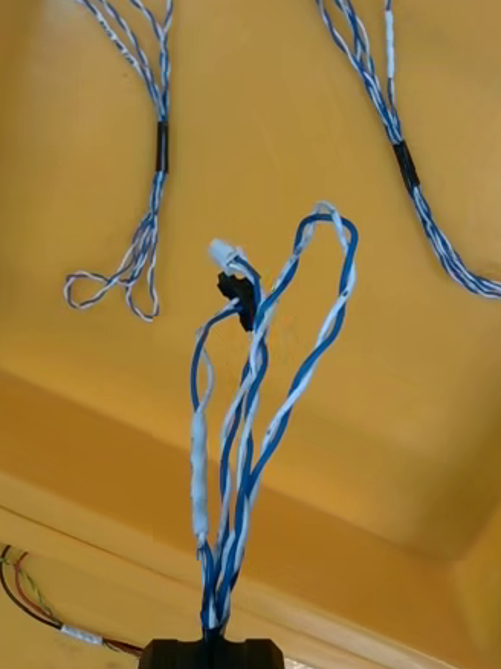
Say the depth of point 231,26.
about 232 mm
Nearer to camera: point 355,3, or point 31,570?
point 355,3
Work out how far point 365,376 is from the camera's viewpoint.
about 277 mm
